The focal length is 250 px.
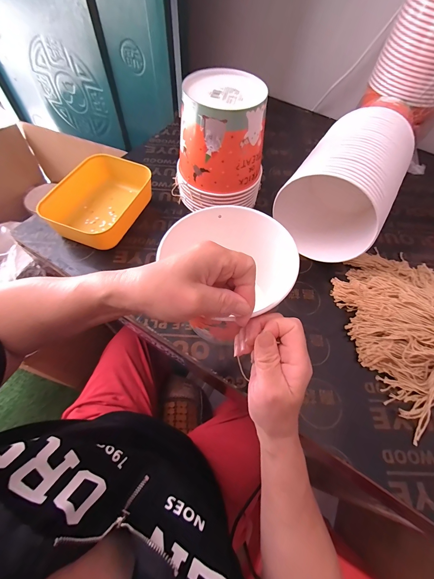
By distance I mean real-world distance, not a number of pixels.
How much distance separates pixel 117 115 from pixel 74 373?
85.3 cm

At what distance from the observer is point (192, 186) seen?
46.8cm

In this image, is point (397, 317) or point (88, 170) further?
point (88, 170)

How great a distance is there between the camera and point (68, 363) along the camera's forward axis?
2.765 ft

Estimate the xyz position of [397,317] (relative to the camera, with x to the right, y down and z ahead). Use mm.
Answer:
(269, 41, 380)

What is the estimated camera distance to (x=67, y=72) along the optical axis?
736 millimetres

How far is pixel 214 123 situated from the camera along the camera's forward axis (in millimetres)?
372

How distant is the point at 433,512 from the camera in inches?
11.60

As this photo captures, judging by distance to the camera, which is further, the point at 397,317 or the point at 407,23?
the point at 407,23

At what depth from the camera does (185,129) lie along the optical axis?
415mm

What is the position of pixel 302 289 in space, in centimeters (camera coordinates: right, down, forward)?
(15.0, 0.0, 44.8)

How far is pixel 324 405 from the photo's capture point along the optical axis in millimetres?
350

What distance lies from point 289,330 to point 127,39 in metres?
0.802

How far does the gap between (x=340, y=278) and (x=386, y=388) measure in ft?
0.613

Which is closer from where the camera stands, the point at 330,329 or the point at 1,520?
the point at 1,520

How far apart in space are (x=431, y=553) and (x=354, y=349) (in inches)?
21.61

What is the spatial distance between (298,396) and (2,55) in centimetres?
127.9

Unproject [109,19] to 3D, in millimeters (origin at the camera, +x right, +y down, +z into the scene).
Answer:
(-253, -635, 600)

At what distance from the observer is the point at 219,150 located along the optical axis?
1.316 feet

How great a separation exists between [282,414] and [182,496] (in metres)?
0.142

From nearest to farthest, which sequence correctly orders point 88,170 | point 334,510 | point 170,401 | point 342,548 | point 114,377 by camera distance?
point 88,170, point 114,377, point 170,401, point 342,548, point 334,510

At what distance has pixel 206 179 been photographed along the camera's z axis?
445 millimetres

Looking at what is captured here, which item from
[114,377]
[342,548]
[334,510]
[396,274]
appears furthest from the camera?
[334,510]
